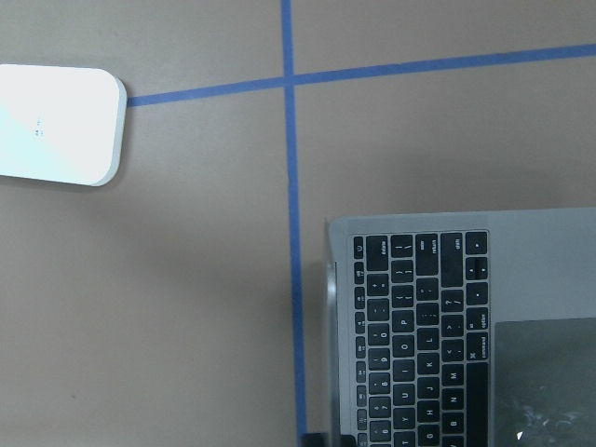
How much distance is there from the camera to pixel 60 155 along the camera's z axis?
459 mm

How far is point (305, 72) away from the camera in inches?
16.30

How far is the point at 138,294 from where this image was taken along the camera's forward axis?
0.45m

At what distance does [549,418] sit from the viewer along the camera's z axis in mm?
283

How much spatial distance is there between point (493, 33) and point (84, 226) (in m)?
0.44

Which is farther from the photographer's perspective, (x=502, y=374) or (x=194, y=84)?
(x=194, y=84)

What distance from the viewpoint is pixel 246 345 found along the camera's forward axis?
0.42 meters

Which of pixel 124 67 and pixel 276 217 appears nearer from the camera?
pixel 276 217

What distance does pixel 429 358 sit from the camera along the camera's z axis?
0.29m

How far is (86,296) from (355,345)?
0.31 meters

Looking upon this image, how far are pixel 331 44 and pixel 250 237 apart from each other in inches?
7.82

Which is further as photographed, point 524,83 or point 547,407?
point 524,83

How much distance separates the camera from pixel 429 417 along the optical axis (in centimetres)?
29.4

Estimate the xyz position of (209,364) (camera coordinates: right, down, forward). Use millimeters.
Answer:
(-87, 137, 426)

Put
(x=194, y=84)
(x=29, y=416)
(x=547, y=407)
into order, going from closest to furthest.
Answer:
(x=547, y=407) → (x=194, y=84) → (x=29, y=416)

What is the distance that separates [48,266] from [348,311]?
35.2cm

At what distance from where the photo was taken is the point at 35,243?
475mm

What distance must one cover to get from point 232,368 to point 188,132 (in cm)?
23.9

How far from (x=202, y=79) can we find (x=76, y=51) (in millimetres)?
155

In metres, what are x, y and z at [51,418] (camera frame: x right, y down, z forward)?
(-0.266, 0.208, 0.464)

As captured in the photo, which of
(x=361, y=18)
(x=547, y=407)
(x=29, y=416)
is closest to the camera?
(x=547, y=407)

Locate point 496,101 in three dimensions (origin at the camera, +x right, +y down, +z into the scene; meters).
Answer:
(0.173, -0.108, 0.375)

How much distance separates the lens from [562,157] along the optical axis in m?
0.36
